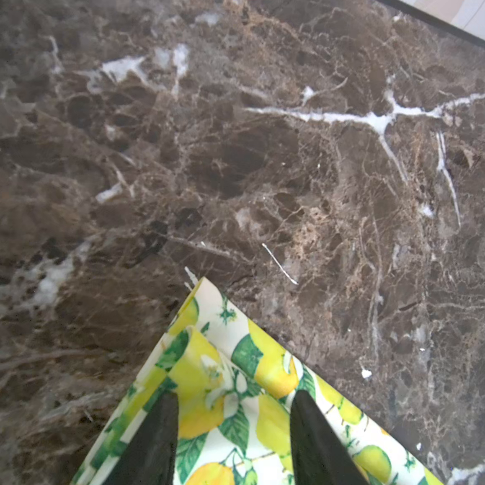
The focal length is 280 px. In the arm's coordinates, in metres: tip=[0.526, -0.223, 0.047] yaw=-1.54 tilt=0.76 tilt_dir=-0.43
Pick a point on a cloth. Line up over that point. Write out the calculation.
Cloth: pixel (235, 377)
Spot straight below the gripper: (211, 395)
Gap right in the image ≈ 0.011 m
Gap up in the image ≈ 0.005 m
Image right, in the arm's axes = (cos(yaw), sin(yaw)) = (cos(-1.54), sin(-1.54)) = (0.031, -1.000)
Image up, in the arm's axes = (-sin(yaw), cos(yaw)) = (1.000, 0.031)
Move = gap right × image right + gap up × image up = 0.011 × (0.031, -1.000) + 0.005 × (1.000, 0.031) = (0.005, -0.011) m
New position = tip + move = (0.526, -0.223) + (0.005, -0.011) = (0.531, -0.234) m
Distance to move = √(0.005² + (-0.011)²) = 0.012 m
Lined up to begin with (within 0.02 m)? 0.012 < 0.02, so yes
